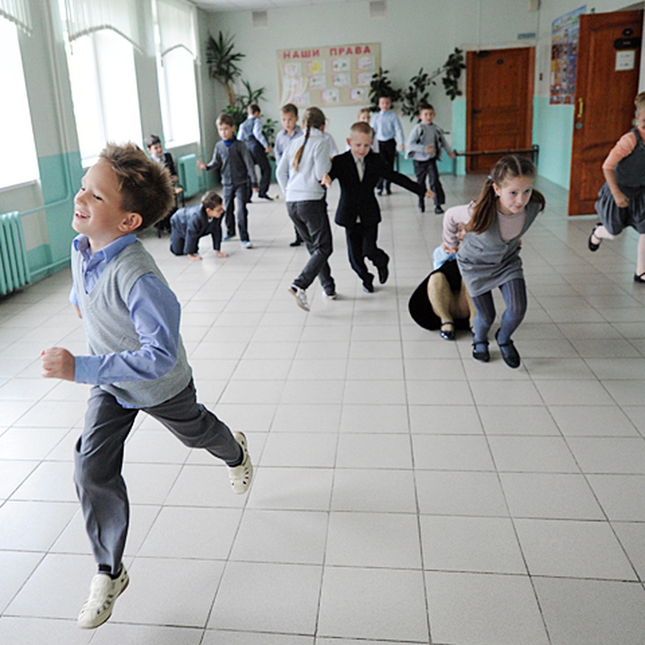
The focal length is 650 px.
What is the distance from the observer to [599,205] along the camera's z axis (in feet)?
16.6

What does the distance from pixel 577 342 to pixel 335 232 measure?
413 cm

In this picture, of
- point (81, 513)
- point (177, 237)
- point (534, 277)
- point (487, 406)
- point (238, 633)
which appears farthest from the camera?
point (177, 237)

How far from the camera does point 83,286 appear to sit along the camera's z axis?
183cm

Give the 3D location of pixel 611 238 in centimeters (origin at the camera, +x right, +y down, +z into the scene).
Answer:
(240, -70, 542)

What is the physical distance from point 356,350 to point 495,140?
960 cm

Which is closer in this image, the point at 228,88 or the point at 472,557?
the point at 472,557

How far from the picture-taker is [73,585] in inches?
84.7

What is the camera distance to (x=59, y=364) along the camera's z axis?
1.57m

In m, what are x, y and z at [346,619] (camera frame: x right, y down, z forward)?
(0.07, 0.89, 1.96)

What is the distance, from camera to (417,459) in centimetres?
282

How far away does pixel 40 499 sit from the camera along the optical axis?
8.69 feet

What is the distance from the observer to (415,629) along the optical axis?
6.26 ft

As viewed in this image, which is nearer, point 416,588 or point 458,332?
point 416,588

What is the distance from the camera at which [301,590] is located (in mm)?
2080

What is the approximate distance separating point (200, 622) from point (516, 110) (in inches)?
477

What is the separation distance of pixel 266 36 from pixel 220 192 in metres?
3.21

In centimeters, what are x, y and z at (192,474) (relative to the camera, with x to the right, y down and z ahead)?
(-55, 65, 277)

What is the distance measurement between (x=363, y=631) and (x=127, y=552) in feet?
2.96

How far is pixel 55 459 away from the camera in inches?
116

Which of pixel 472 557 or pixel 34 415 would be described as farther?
pixel 34 415

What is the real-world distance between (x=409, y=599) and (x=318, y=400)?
1.51 metres

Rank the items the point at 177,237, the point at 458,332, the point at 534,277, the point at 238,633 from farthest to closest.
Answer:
the point at 177,237, the point at 534,277, the point at 458,332, the point at 238,633
